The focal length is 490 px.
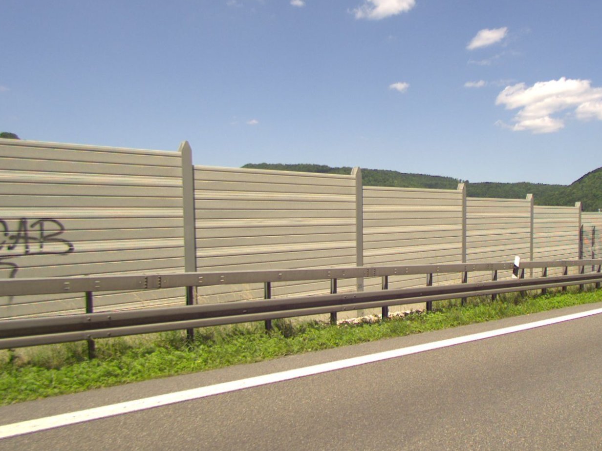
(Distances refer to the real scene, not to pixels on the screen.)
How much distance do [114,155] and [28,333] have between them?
3.18 m

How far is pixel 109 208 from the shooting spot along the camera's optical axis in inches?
319

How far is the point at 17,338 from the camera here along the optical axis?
18.9 ft

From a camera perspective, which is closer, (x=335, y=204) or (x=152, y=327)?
(x=152, y=327)

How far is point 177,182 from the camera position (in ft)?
28.4

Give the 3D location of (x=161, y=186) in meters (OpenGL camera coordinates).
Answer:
(-2.32, 0.62, -8.53)

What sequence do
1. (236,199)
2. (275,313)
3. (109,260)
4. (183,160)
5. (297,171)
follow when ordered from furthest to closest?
(297,171)
(236,199)
(183,160)
(109,260)
(275,313)

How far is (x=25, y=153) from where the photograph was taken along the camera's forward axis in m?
7.44

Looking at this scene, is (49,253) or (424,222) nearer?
(49,253)

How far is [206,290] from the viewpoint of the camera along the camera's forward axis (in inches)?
351

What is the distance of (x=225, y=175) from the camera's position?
917 centimetres

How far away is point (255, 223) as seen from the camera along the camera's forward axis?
376 inches

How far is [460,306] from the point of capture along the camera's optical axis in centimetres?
1040

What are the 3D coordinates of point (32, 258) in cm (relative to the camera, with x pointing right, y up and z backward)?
(-385, -47, -750)

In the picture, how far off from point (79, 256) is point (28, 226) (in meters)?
0.79

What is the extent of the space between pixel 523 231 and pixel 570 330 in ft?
24.9

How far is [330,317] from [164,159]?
3.90 metres

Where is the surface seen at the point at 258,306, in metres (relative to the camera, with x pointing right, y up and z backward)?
(-0.63, -1.19, -7.47)

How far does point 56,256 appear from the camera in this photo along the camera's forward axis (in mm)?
7676

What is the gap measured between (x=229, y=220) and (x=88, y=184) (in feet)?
7.89

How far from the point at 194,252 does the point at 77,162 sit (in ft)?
7.43

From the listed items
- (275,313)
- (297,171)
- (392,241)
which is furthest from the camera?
(392,241)

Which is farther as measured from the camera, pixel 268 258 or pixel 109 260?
pixel 268 258
